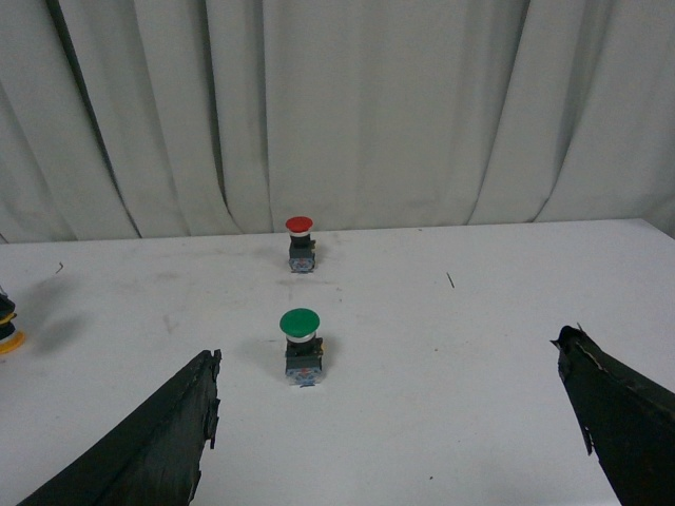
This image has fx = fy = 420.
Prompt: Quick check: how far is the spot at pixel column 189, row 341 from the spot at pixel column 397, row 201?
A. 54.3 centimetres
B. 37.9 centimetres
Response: B.

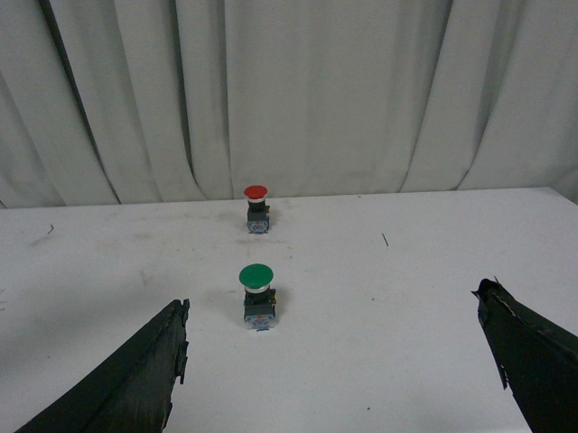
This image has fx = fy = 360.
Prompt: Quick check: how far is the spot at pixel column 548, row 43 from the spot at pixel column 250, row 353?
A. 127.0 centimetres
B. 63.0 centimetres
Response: B.

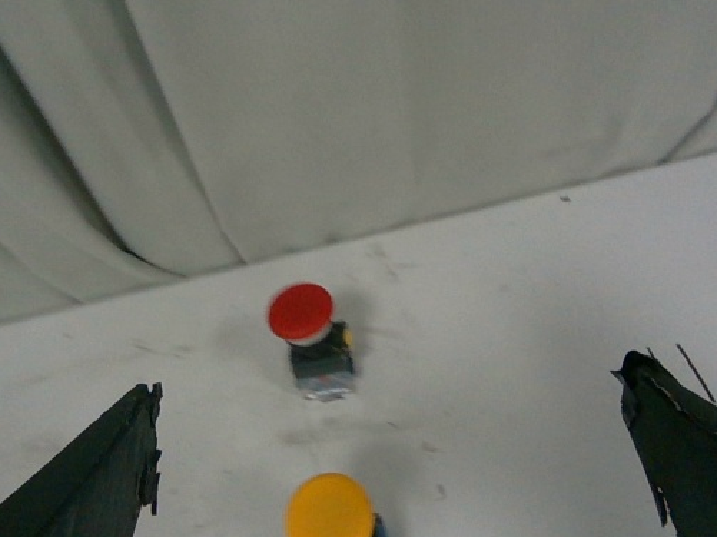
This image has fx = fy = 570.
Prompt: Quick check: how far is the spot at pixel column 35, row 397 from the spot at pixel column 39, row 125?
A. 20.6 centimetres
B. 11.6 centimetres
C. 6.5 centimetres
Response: A.

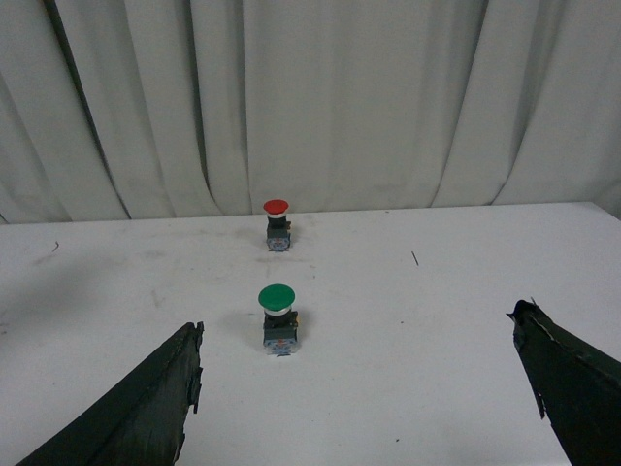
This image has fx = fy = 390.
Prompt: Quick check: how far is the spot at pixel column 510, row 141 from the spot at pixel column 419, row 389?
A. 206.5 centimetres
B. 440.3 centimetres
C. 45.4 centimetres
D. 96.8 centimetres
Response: C.

